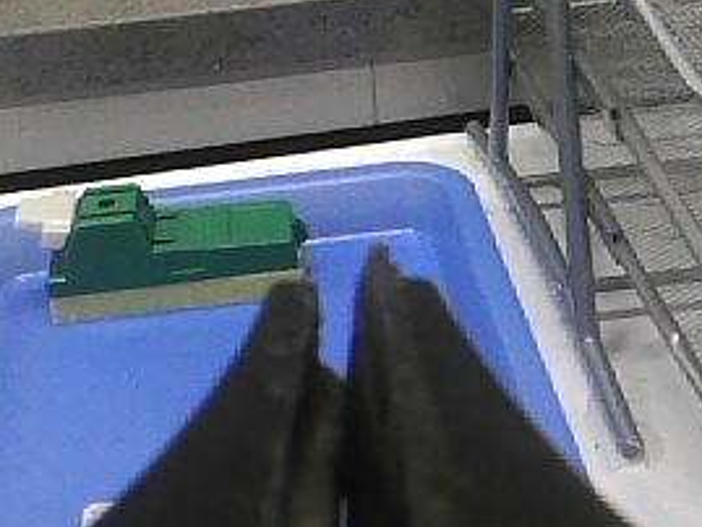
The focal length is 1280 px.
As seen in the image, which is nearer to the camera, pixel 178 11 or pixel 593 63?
pixel 593 63

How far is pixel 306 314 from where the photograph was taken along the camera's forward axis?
0.12 meters

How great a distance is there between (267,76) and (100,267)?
0.18m

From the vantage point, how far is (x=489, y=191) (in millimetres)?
681

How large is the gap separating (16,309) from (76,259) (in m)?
0.05

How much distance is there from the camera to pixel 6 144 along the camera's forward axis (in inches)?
28.30

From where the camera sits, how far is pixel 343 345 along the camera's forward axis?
0.58m

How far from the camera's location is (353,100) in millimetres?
737

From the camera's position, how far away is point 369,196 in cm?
64.6

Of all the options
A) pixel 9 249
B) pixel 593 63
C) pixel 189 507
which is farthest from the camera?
pixel 9 249

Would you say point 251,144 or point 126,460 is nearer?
point 126,460

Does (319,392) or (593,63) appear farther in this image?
(593,63)

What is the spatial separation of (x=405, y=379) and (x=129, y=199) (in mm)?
514

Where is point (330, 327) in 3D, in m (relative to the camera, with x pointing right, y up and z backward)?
(-0.009, -0.028, -0.589)

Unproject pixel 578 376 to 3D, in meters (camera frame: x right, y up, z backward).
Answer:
(0.095, -0.047, -0.550)

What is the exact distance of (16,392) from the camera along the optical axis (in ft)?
1.86

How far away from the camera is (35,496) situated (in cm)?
51.2

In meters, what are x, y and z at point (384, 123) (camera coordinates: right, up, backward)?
(0.020, 0.082, -0.749)

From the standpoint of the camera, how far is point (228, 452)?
9.0 centimetres

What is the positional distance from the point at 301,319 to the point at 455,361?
0.056 feet

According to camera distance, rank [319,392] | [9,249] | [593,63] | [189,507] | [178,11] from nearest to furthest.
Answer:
[189,507], [319,392], [593,63], [9,249], [178,11]

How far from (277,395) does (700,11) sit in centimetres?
43.1

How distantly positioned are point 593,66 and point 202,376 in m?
0.21
